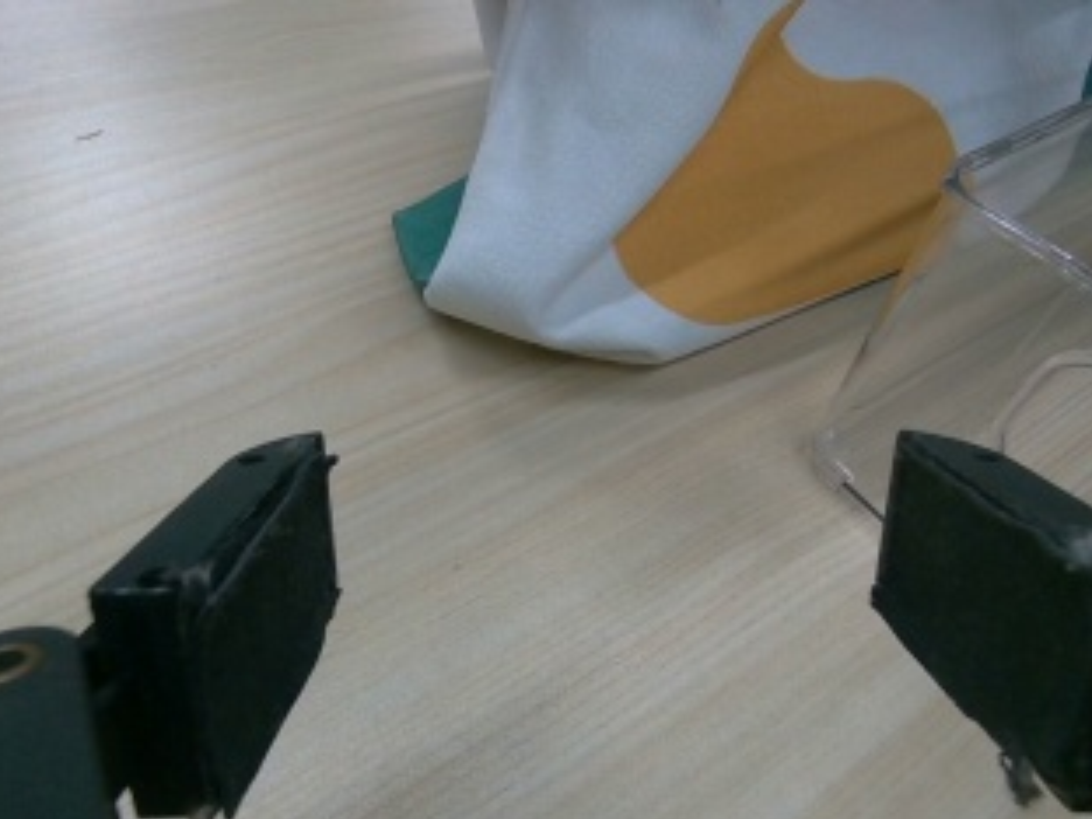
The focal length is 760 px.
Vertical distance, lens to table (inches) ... 5.8
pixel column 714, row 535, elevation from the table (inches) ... 0.0
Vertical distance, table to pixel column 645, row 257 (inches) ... 1.2
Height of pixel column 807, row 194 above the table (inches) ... 1.6
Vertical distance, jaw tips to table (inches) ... 2.3
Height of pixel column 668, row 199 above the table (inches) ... 1.6
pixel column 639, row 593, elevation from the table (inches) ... 0.0
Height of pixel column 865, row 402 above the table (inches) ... 1.0
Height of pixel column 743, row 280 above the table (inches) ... 0.9
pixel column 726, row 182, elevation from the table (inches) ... 1.8
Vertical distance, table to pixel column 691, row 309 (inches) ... 0.8
